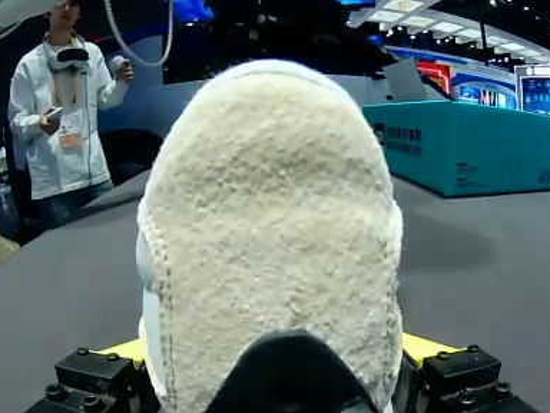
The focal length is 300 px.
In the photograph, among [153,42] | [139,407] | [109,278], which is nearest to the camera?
[139,407]

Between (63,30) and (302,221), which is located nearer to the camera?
(302,221)

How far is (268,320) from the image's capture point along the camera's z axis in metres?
0.059

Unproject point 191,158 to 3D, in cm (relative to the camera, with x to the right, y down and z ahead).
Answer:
(-1.9, -1.1, 6.6)

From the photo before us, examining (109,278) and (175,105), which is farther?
(175,105)

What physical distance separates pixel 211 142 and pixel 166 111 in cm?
265.3

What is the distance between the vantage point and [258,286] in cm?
6.1

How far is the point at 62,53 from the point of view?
860 millimetres

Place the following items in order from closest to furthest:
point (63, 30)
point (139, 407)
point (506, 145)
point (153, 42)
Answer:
point (139, 407) < point (506, 145) < point (63, 30) < point (153, 42)

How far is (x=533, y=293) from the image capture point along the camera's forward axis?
153mm

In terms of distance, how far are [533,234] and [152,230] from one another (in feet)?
1.174

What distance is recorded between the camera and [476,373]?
0.197 ft

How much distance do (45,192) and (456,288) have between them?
128.0 cm

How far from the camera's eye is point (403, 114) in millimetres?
492

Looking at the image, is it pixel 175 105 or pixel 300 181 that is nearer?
pixel 300 181

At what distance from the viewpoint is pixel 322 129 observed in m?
0.066

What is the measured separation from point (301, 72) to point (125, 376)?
0.309 feet

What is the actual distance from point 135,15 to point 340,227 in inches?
140.51

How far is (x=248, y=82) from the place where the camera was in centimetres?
6.7

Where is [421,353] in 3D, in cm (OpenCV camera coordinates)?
(4.7, 4.6, 8.0)

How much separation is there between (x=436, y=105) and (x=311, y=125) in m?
0.412

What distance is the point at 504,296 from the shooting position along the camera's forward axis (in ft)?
0.524

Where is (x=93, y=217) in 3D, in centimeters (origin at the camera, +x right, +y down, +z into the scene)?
(-29.5, 1.3, 43.4)
